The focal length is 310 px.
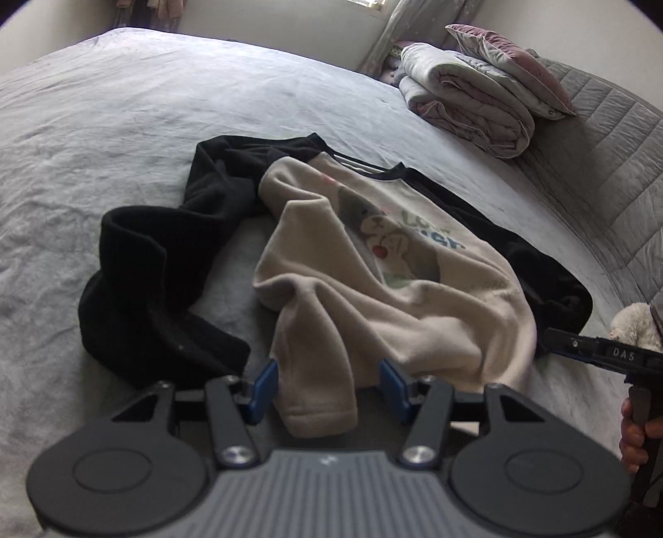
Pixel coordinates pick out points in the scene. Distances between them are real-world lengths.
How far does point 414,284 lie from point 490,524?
21.6cm

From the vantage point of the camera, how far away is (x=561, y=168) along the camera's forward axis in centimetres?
85.9

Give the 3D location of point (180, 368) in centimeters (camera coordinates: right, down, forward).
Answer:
(-6.9, 3.6, 13.2)

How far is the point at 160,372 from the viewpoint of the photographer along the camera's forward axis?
13.1cm

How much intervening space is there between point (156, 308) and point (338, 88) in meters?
0.926

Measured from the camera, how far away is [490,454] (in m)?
0.055

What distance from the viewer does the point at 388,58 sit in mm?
1779

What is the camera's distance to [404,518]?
43mm

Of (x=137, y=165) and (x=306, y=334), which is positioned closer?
(x=306, y=334)

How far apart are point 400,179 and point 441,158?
1.001ft

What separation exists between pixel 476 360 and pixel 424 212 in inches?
9.70

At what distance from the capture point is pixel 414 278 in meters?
0.279

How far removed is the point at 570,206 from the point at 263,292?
1.111 m

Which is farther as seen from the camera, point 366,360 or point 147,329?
point 366,360

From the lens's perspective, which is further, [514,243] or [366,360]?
[514,243]

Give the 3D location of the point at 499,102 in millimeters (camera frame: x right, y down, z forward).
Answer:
(635, -701, 851)

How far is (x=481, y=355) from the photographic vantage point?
0.214 meters

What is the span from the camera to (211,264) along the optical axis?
0.208m

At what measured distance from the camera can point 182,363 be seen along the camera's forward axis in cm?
13.0

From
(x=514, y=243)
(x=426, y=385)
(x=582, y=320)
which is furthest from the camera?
(x=514, y=243)

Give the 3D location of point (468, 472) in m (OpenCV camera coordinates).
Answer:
(0.029, 0.038, 0.052)

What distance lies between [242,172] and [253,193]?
4.0 centimetres

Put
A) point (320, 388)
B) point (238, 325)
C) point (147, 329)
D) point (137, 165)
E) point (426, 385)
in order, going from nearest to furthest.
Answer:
point (426, 385), point (147, 329), point (320, 388), point (238, 325), point (137, 165)
